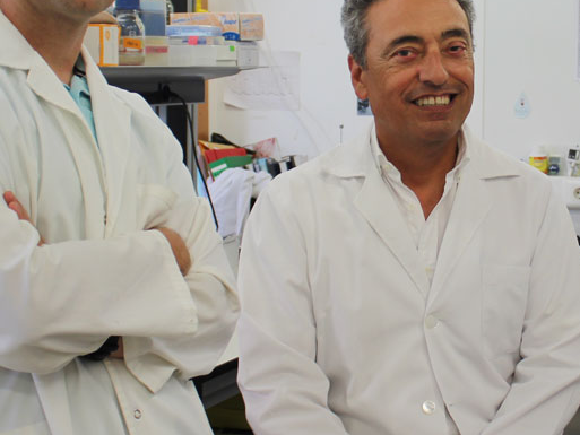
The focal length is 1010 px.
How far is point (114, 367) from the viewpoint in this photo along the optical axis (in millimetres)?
1466

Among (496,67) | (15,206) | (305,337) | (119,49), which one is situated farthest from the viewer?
(496,67)

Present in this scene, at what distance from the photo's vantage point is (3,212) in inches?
53.1

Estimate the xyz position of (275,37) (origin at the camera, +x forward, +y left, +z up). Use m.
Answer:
(4.48, 0.06, 0.79)

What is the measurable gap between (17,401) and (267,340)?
488 mm

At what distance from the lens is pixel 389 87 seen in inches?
71.7

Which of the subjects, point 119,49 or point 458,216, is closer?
point 458,216

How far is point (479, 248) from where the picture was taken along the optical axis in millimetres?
1809

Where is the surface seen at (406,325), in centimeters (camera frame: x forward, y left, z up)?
(177, -20, -19)

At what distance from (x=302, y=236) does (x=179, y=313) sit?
1.38 feet

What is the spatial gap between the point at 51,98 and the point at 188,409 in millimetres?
490

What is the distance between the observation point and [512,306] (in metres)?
1.80

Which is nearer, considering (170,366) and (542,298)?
(170,366)

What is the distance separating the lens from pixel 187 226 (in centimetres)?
161

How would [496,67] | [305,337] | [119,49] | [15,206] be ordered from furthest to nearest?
[496,67], [119,49], [305,337], [15,206]

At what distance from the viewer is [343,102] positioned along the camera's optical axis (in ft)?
14.4

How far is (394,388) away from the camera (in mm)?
1744

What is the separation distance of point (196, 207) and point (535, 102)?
2.66 meters

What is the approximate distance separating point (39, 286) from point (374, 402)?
2.14 feet

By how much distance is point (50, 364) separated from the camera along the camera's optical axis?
4.52 ft

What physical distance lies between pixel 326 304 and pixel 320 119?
106 inches

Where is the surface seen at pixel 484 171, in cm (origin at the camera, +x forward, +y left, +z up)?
(187, -37, 9)

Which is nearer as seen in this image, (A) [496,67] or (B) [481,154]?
(B) [481,154]
